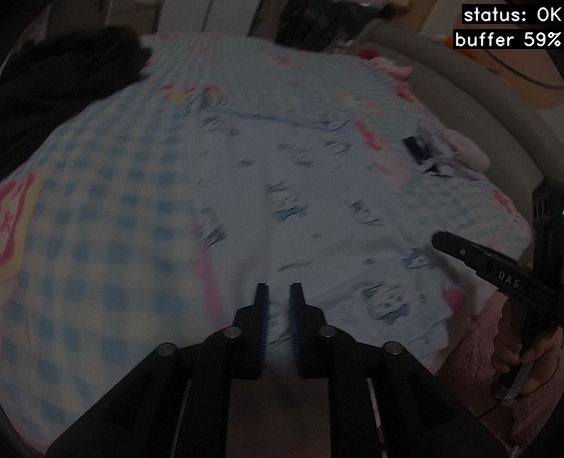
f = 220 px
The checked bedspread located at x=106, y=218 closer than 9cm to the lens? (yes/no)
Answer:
no
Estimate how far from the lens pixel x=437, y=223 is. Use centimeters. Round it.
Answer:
24cm
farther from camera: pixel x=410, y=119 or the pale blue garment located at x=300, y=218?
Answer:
pixel x=410, y=119
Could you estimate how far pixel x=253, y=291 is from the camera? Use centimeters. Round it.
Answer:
13cm
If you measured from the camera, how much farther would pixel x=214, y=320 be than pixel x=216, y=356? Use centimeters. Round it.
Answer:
4cm
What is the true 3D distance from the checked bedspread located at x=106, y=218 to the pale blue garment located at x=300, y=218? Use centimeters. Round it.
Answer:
15cm
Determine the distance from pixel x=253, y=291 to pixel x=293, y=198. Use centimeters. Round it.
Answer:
10cm
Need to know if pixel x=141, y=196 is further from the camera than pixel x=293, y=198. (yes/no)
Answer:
no
